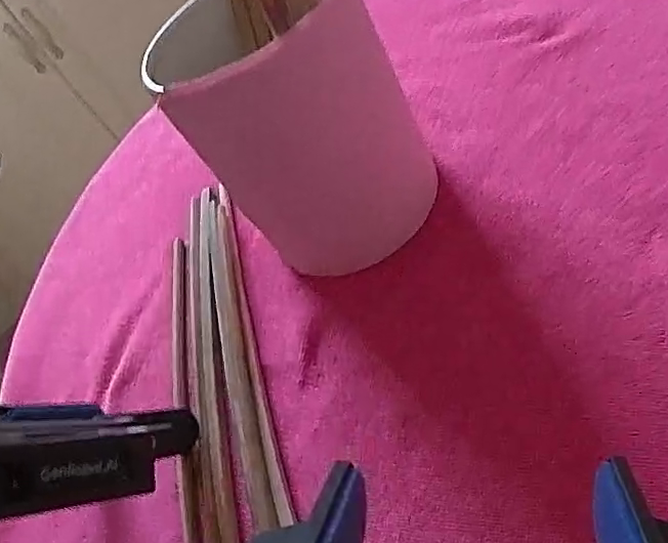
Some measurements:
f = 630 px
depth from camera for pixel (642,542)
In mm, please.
81 mm
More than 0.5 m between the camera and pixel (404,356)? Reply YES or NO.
NO
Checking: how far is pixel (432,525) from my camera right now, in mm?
182 mm
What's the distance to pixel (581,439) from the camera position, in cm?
17.5 cm
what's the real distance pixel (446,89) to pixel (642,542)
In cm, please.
24.6 cm
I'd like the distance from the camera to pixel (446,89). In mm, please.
290 mm
